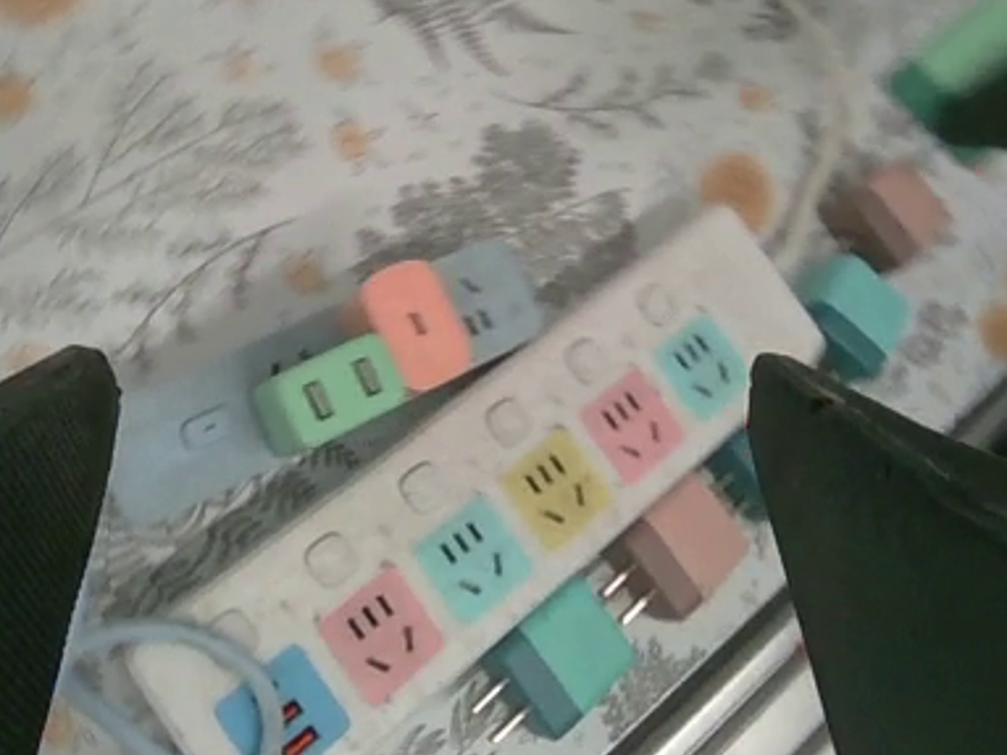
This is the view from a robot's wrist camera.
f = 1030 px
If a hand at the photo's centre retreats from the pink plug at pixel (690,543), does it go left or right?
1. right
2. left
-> 2
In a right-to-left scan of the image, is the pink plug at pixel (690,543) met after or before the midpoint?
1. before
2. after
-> 1
